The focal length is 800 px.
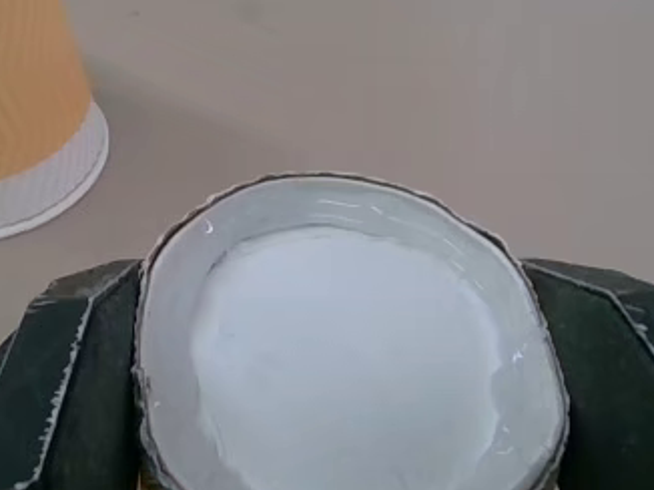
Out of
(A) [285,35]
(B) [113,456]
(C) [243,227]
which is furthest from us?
(A) [285,35]

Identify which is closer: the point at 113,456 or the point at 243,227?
the point at 113,456

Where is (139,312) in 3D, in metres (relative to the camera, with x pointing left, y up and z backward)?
(0.022, -0.008, -0.091)

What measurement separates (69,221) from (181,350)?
0.152 meters

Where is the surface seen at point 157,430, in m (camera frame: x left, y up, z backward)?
(0.018, -0.019, -0.080)

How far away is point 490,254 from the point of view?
0.328ft

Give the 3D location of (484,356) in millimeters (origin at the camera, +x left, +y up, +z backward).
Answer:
(-17, -12, -89)

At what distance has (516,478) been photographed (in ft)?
0.258

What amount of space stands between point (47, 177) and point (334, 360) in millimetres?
149

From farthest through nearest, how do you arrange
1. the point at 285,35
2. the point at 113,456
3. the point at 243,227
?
the point at 285,35 > the point at 243,227 > the point at 113,456

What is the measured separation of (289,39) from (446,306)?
0.220m

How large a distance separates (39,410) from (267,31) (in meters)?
0.253

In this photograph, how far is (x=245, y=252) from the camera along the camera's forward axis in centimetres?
9.9

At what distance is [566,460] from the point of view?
88mm

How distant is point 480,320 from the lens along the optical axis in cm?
9.3

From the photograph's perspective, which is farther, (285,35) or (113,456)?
(285,35)

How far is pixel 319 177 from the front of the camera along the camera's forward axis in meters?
0.109

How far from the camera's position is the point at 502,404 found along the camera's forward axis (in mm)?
85

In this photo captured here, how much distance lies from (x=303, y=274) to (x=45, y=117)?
0.437ft

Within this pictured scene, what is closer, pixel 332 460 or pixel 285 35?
pixel 332 460

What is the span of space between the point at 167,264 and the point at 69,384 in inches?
1.22

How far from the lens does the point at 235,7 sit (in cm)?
30.7

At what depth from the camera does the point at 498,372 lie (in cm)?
8.8
